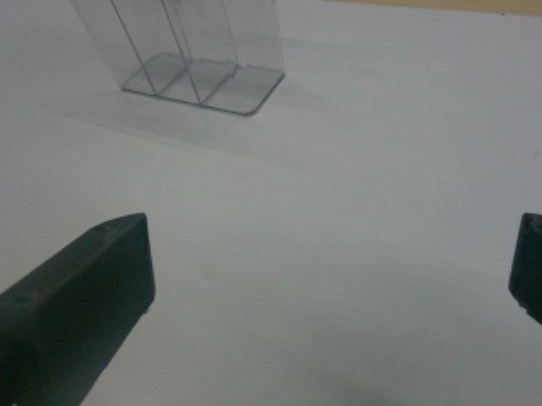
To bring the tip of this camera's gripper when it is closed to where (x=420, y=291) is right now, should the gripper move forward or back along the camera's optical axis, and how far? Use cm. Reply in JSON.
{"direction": "forward", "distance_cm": 4.9}

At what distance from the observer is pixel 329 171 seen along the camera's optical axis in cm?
21.6

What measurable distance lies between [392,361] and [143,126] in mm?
225

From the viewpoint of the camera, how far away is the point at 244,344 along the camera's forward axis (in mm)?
160

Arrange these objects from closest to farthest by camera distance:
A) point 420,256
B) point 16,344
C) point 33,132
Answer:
point 16,344 → point 420,256 → point 33,132

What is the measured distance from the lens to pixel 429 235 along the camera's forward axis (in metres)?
0.178

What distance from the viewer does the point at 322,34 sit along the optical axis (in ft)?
1.049

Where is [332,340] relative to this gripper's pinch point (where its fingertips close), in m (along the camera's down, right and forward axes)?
(0.052, 0.010, 0.043)

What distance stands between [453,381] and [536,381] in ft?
0.099

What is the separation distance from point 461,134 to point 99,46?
260 mm

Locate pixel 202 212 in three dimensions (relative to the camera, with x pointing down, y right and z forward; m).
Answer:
(0.005, -0.038, 0.212)

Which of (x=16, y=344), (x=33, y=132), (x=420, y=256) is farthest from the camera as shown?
(x=33, y=132)

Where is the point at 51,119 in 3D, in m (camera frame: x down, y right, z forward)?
(-0.066, -0.171, 0.298)

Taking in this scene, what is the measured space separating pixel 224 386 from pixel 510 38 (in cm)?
31.2

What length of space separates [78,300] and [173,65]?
0.224 metres

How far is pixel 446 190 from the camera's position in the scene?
0.193m

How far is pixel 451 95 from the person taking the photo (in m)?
0.242

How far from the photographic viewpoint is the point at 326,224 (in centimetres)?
19.3

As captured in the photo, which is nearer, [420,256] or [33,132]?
[420,256]

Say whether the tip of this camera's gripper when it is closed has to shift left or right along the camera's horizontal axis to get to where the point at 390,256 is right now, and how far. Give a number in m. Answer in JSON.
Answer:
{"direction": "right", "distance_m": 0.041}

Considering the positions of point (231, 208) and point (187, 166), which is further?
point (187, 166)

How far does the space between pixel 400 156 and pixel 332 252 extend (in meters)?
0.078

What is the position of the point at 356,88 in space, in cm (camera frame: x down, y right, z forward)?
(-8.3, 6.2, 26.3)

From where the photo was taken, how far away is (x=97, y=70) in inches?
13.33

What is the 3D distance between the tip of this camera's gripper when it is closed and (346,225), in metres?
0.082

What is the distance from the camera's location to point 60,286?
0.062m

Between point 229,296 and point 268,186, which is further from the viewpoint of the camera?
point 268,186
